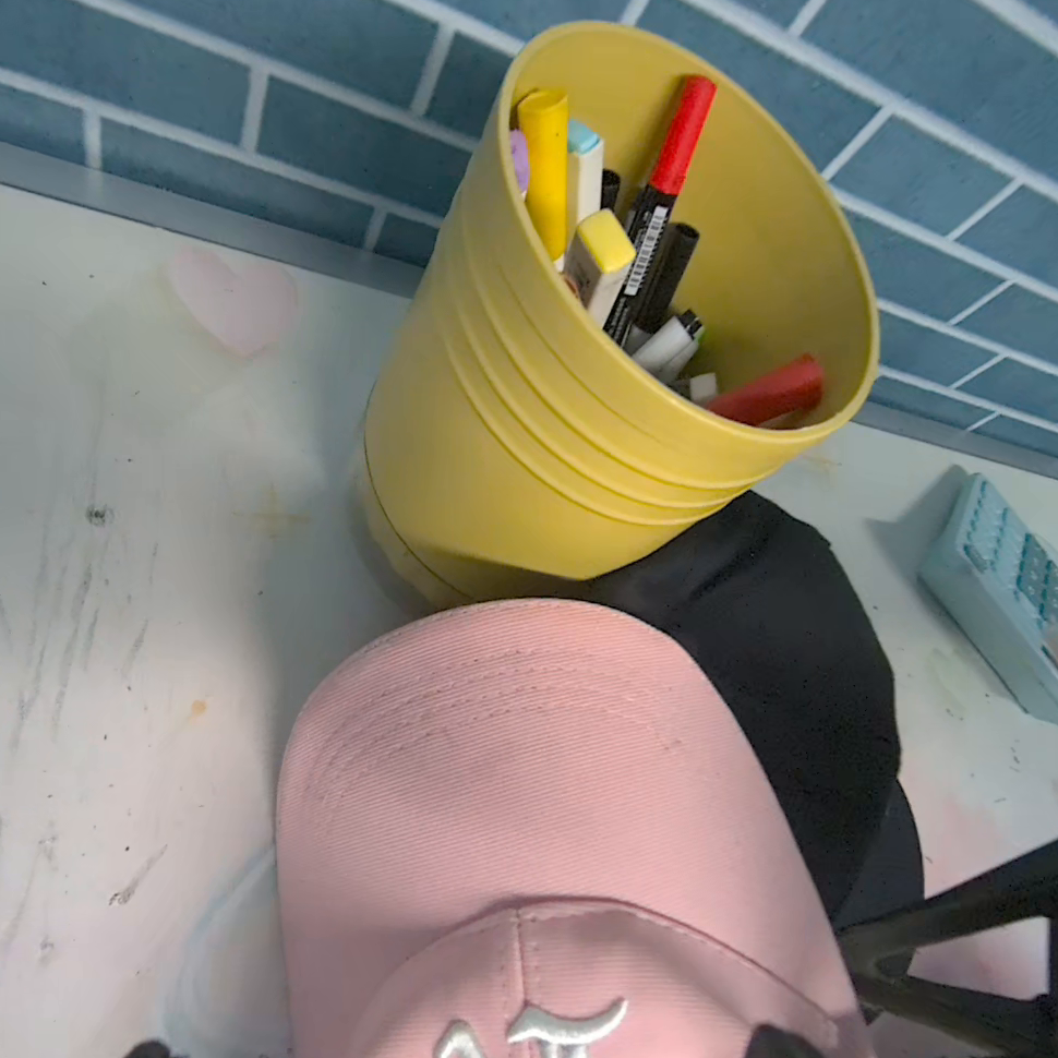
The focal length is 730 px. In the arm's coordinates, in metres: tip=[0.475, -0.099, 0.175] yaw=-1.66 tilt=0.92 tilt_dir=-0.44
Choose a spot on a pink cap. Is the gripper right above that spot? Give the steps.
Pink cap: at (550, 905)
Where the gripper would land: (252, 986)
Offset right in the picture: about 0.052 m
Offset up in the picture: about 0.020 m
Picture right, in the arm's axes = (cos(yaw), sin(yaw)) = (cos(-1.66), sin(-1.66)) = (-0.089, -0.996)
Picture up, in the arm's axes = (-sin(yaw), cos(yaw)) = (0.996, -0.089)
Move = offset right * picture right + offset up * picture up = 0.052 * (-0.089, -0.996) + 0.020 * (0.996, -0.089) = (0.015, -0.054) m
Goal = tip + move = (0.475, -0.099) + (0.015, -0.054) = (0.490, -0.153) m
Length of the move = sqrt(0.015^2 + (-0.054)^2) = 0.056 m
Lined up (within 0.02 m)? 0.056 >= 0.02, so no
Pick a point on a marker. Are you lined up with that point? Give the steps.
Marker: at (696, 97)
Where the gripper would land: (252, 986)
Offset right in the picture: about 0.074 m
Offset up in the picture: about 0.220 m
Picture right, in the arm's axes = (cos(yaw), sin(yaw)) = (cos(-1.66), sin(-1.66)) = (-0.089, -0.996)
Picture up, in the arm's axes = (-sin(yaw), cos(yaw)) = (0.996, -0.089)
Move = offset right * picture right + offset up * picture up = 0.074 * (-0.089, -0.996) + 0.220 * (0.996, -0.089) = (0.213, -0.093) m
Goal = tip + move = (0.475, -0.099) + (0.213, -0.093) = (0.688, -0.192) m
Length of the move = sqrt(0.213^2 + (-0.093)^2) = 0.232 m
Lined up (within 0.02 m)? 0.232 >= 0.02, so no
